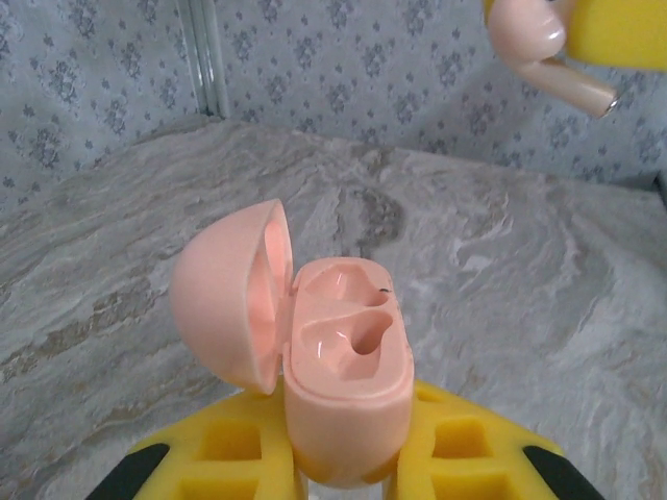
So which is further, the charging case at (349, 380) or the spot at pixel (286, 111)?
The spot at pixel (286, 111)
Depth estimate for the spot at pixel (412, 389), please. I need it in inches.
~2.4 inches
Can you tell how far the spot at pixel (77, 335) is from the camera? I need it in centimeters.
~31.8 centimeters
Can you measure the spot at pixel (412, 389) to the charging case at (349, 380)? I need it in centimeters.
~1.0 centimeters
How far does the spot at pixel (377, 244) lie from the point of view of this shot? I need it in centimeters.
~41.8 centimeters
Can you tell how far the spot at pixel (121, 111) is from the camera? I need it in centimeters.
~59.5 centimeters
